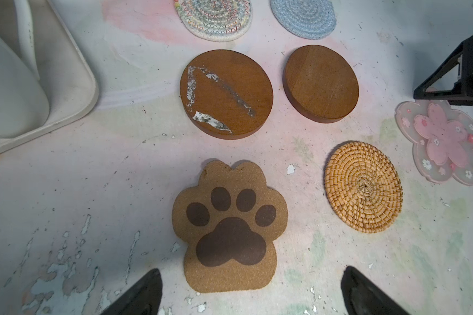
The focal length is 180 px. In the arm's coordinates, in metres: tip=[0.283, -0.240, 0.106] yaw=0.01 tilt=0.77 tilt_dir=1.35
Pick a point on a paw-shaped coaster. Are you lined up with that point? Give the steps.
Paw-shaped coaster: at (229, 213)
Spot straight below the gripper: (229, 250)
Gap right in the image ≈ -0.001 m
Gap up in the image ≈ 0.032 m
Image right, in the arm's axes = (cos(yaw), sin(yaw)) = (cos(0.01), sin(0.01)) = (1.000, 0.010)
Image up, in the arm's axes = (-sin(yaw), cos(yaw)) = (-0.010, 1.000)
Move = gap right × image right + gap up × image up = -0.001 × (1.000, 0.010) + 0.032 × (-0.010, 1.000) = (-0.001, 0.032) m
Target = tip + move = (0.283, -0.240) + (-0.001, 0.032) = (0.282, -0.208) m
Length of the move = √((-0.001)² + 0.032²) = 0.032 m
Lined up (within 0.02 m)? 0.032 ≥ 0.02, so no
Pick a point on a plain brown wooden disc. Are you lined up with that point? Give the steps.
Plain brown wooden disc: at (321, 84)
Spot straight below the gripper: (229, 250)
Gap right in the image ≈ 0.117 m
Gap up in the image ≈ 0.191 m
Image right, in the arm's axes = (cos(yaw), sin(yaw)) = (cos(0.01), sin(0.01)) = (1.000, 0.010)
Image up, in the arm's axes = (-sin(yaw), cos(yaw)) = (-0.010, 1.000)
Move = gap right × image right + gap up × image up = 0.117 × (1.000, 0.010) + 0.191 × (-0.010, 1.000) = (0.115, 0.192) m
Target = tip + move = (0.283, -0.240) + (0.115, 0.192) = (0.398, -0.048) m
Length of the move = √(0.115² + 0.192²) = 0.224 m
Lined up (within 0.02 m)? 0.224 ≥ 0.02, so no
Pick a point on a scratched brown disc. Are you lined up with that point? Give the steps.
Scratched brown disc: at (226, 88)
Spot straight below the gripper: (229, 250)
Gap right in the image ≈ -0.009 m
Gap up in the image ≈ 0.166 m
Image right, in the arm's axes = (cos(yaw), sin(yaw)) = (cos(0.01), sin(0.01)) = (1.000, 0.010)
Image up, in the arm's axes = (-sin(yaw), cos(yaw)) = (-0.010, 1.000)
Move = gap right × image right + gap up × image up = -0.009 × (1.000, 0.010) + 0.166 × (-0.010, 1.000) = (-0.011, 0.166) m
Target = tip + move = (0.283, -0.240) + (-0.011, 0.166) = (0.272, -0.074) m
Length of the move = √((-0.011)² + 0.166²) = 0.166 m
Lined up (within 0.02 m)? 0.166 ≥ 0.02, so no
